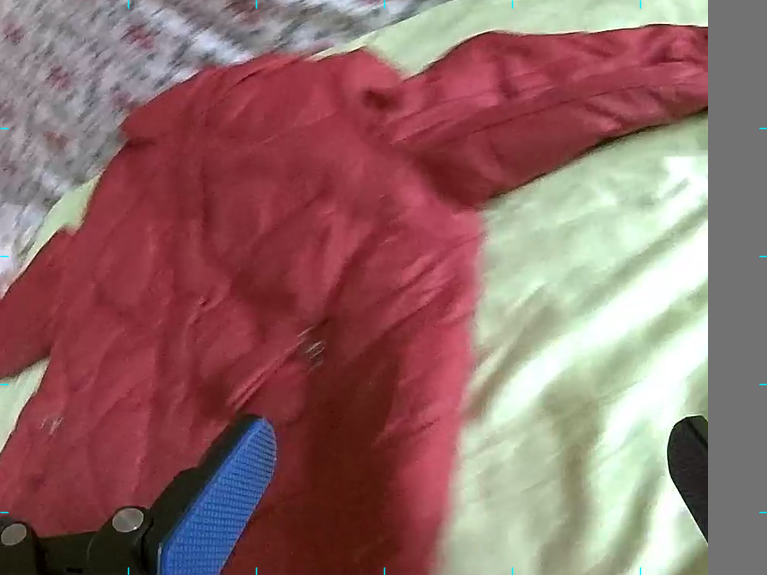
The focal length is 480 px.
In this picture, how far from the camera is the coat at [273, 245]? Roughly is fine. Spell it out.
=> Fourteen inches.
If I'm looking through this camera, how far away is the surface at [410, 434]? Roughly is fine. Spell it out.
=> Eight inches.
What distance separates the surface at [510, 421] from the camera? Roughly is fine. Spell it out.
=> Nine inches.
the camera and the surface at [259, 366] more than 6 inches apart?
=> Yes.
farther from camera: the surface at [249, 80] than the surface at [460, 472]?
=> Yes.
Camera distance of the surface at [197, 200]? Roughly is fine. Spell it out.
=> Sixteen inches.
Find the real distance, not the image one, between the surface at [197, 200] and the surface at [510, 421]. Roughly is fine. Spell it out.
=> Thirteen inches.
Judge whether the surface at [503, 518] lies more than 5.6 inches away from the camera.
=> Yes.
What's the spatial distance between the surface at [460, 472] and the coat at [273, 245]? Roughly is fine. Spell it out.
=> Eight inches.
